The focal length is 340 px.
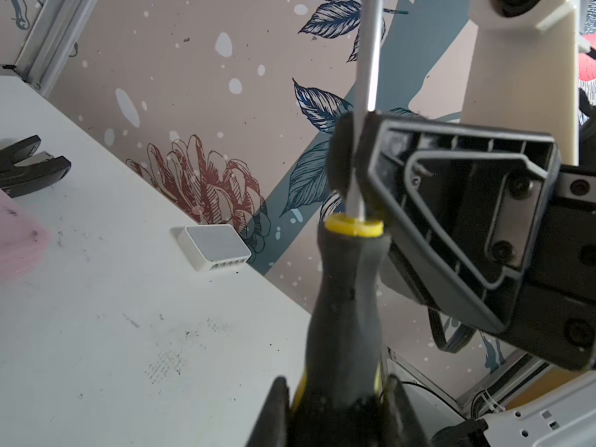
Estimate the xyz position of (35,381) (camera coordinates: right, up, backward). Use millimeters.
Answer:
(-200, -113, -295)

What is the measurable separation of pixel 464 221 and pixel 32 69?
0.73 metres

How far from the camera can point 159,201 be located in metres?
0.56

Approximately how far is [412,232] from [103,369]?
0.34 metres

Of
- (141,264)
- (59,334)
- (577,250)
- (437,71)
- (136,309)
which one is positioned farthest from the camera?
(437,71)

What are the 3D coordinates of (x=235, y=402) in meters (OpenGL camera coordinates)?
(-0.065, -0.181, -0.392)

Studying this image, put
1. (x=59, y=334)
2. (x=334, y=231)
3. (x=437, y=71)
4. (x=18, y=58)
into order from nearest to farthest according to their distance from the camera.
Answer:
(x=334, y=231) < (x=59, y=334) < (x=437, y=71) < (x=18, y=58)

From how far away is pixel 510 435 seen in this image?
336mm

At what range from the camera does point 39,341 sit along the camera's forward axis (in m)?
0.32

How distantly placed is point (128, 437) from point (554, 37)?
1.249 feet

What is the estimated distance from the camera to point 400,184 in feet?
0.26

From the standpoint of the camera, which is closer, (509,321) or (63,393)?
(509,321)

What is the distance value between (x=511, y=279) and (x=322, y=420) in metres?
0.07

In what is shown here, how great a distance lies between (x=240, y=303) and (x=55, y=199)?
0.26 m

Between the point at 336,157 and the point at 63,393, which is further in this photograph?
the point at 63,393

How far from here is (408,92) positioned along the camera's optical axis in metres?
0.52

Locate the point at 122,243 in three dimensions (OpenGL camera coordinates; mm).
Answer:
(-213, -21, -447)

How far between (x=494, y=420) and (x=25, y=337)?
17.62 inches

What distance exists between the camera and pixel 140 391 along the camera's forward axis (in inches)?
13.30

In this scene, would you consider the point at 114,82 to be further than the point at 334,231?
Yes

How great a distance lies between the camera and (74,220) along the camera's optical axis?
426 millimetres

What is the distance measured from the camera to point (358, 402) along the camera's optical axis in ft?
0.24

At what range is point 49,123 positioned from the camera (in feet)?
1.70
